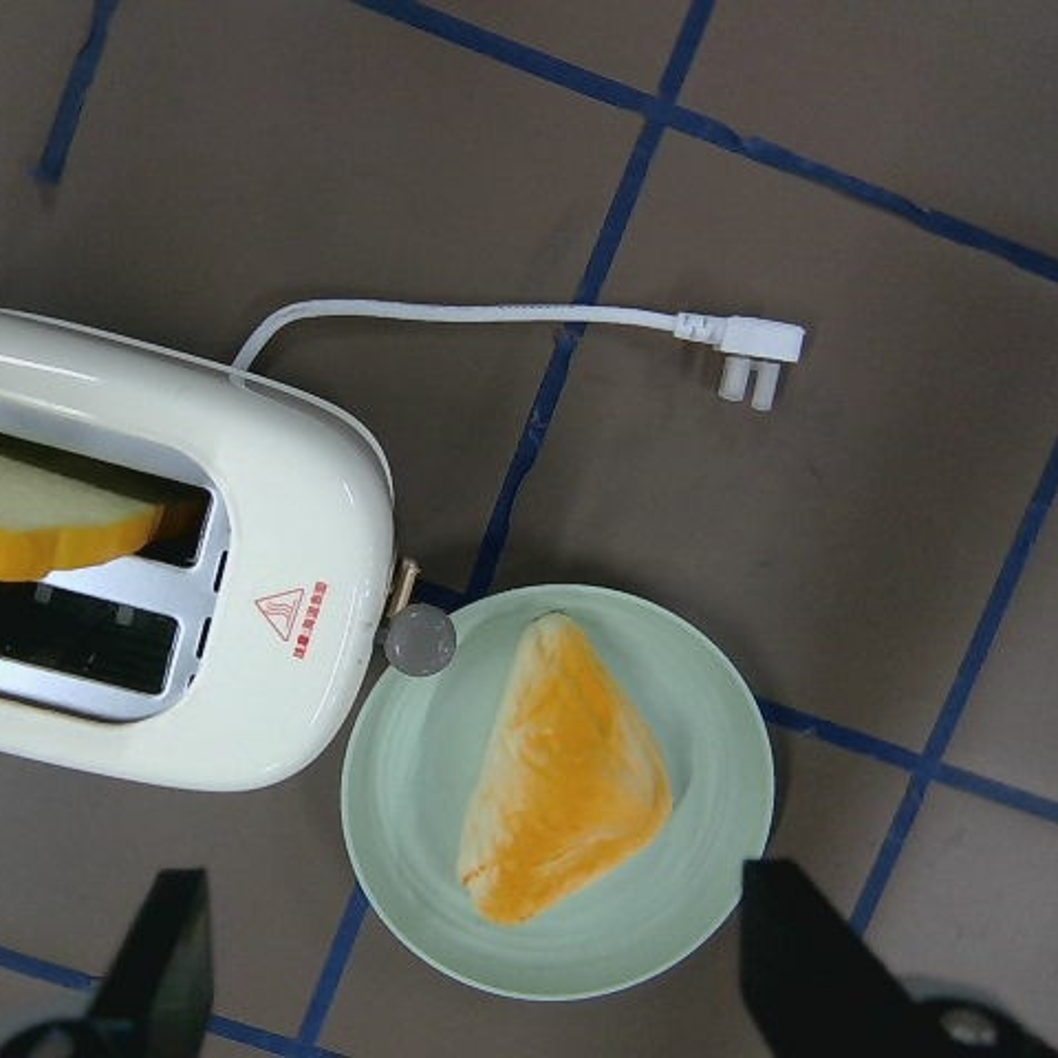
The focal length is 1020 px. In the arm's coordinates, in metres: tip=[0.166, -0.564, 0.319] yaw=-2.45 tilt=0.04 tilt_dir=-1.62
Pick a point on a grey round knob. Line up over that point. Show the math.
Grey round knob: at (422, 640)
Spot straight below the gripper: (419, 669)
Offset right in the image ≈ 0.000 m
Offset up in the image ≈ 0.010 m
Image right, in the arm's axes = (cos(yaw), sin(yaw)) = (cos(-2.45), sin(-2.45)) = (-0.770, -0.638)
Image up, in the arm's axes = (-sin(yaw), cos(yaw)) = (0.638, -0.770)
Move = offset right * image right + offset up * image up = 0.000 * (-0.770, -0.638) + 0.010 * (0.638, -0.770) = (0.006, -0.008) m
New position = tip + move = (0.166, -0.564) + (0.006, -0.008) = (0.172, -0.572) m
Distance to move = sqrt(0.006^2 + (-0.008)^2) = 0.010 m
Lined up to begin with (within 0.02 m)? 0.010 < 0.02, so yes
